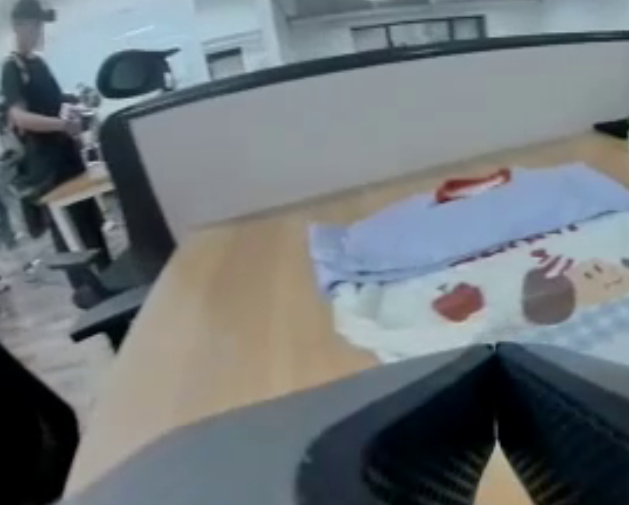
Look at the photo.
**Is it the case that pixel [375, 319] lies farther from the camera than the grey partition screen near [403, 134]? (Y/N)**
N

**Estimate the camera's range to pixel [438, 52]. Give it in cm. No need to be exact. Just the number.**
61

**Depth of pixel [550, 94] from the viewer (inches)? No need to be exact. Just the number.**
25

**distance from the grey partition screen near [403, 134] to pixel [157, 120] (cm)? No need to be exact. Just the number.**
48

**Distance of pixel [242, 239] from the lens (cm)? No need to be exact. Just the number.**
66

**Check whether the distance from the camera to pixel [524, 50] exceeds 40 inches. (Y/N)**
N

